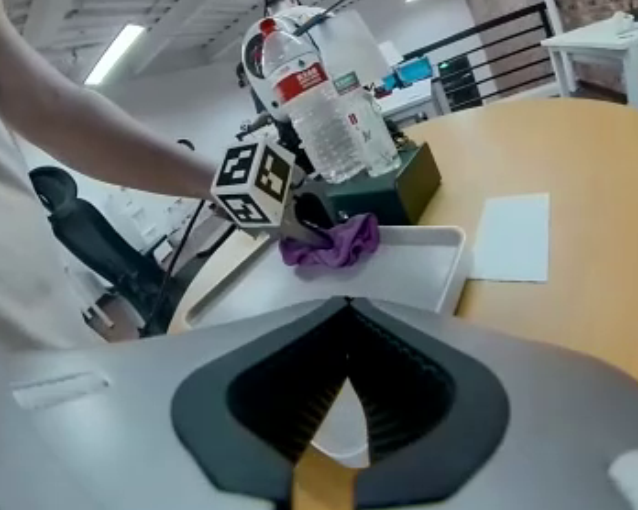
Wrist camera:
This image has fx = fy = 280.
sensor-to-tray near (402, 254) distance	36 centimeters
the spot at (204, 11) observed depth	274 centimeters
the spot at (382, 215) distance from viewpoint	42 centimeters
